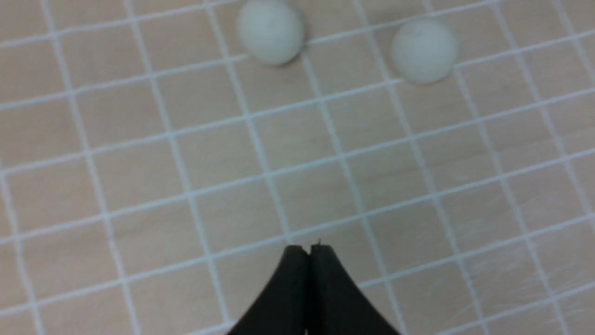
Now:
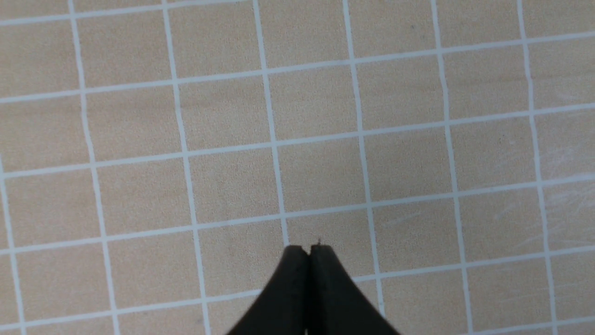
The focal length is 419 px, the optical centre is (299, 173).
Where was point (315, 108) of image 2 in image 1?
[246, 220]
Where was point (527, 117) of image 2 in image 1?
[433, 199]
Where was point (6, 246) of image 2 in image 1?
out of view
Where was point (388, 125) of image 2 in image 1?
[314, 225]
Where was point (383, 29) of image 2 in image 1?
[295, 143]
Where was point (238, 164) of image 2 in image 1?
[180, 285]
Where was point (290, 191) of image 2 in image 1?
[233, 303]
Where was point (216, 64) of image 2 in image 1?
[150, 196]
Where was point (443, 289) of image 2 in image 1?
out of view
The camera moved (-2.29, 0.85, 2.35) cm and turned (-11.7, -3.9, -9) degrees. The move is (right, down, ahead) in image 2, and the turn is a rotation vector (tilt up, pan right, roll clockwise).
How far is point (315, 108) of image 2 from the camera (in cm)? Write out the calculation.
Same point in image 1: (246, 220)
Lens distortion: small
Corrected for the turn = (246, 220) rotated by (11.7, 3.9, 9) degrees = (275, 128)
Shift in x = 275 - 315 = -40 px
Pixels from centre = 275 - 299 = -24 px
Depth = (focal length · move right - pixels from centre · move ahead) / shift = (419 · (-2.29) - (-24) · 2.35) / (-40) = (-959.51 - (-56.4)) / (-40) = -903.11 / (-40) = 22.6 cm
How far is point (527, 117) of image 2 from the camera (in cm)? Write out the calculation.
Same point in image 1: (433, 199)
Lens distortion: small
Corrected for the turn = (433, 199) rotated by (11.7, 3.9, 9) degrees = (467, 137)
Shift in x = 467 - 527 = -60 px
Pixels from centre = 467 - 299 = 168 px
Depth = (focal length · move right - pixels from centre · move ahead) / shift = (419 · (-2.29) - 168 · 2.35) / (-60) = (-959.51 - 394.8) / (-60) = -1354.31 / (-60) = 22.6 cm
